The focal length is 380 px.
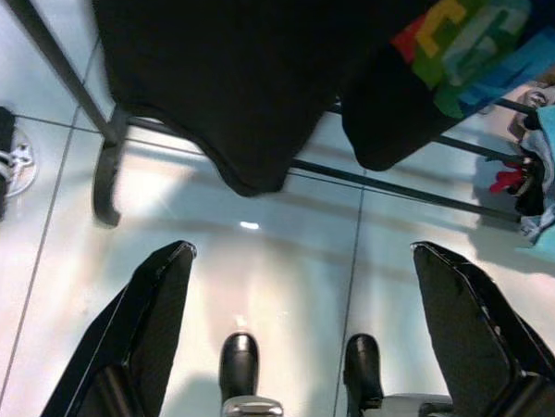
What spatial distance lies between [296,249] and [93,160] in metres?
0.394

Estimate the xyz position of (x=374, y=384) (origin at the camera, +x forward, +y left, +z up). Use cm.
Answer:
(63.0, -16.3, -29.5)

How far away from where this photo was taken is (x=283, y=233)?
702 millimetres

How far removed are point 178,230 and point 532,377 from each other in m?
0.638

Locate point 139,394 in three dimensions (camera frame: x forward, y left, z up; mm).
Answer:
(72, 27, -36)

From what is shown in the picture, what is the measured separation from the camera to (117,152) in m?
0.575

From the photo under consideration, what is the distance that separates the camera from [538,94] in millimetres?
715

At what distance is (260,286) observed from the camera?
2.236 feet

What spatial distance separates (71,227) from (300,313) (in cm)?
42.6

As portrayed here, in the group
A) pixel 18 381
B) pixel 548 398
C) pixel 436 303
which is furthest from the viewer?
pixel 18 381

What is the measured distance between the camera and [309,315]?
69.2 cm

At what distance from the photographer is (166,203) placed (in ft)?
2.187

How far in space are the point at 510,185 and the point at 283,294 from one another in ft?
1.613

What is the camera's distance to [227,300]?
667 mm

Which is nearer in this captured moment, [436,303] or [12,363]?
[436,303]

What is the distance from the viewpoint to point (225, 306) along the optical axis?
665 mm

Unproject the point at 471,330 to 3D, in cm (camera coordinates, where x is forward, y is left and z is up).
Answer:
(8.1, -4.2, -2.7)

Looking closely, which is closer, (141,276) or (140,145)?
(141,276)

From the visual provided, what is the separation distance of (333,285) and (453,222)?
0.294 m

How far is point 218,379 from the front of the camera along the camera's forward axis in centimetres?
64.5

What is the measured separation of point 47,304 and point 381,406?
21.68 inches

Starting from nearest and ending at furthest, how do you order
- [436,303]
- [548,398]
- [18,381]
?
[548,398], [436,303], [18,381]

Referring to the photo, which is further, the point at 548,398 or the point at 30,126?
the point at 30,126
